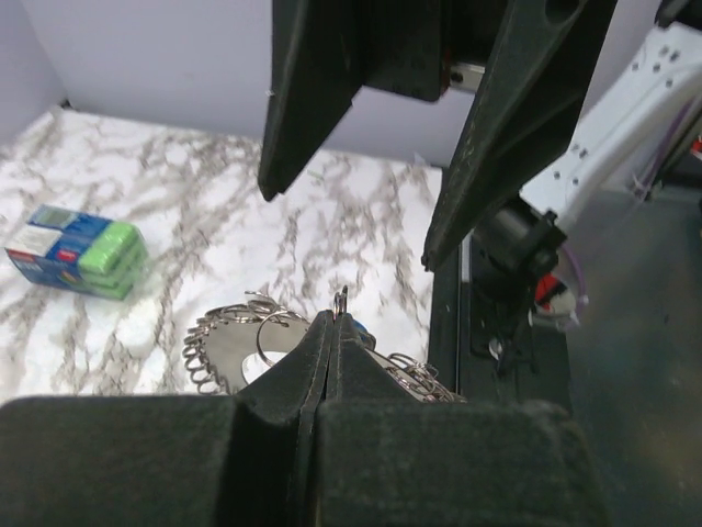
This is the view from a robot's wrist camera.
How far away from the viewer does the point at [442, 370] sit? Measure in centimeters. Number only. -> 48.4
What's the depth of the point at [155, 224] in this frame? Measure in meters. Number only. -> 0.598
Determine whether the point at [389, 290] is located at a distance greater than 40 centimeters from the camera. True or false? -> True.
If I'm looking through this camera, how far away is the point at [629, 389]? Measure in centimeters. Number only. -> 47.7
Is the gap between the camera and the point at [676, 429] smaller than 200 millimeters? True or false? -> False.
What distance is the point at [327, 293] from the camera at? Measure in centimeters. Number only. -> 54.0
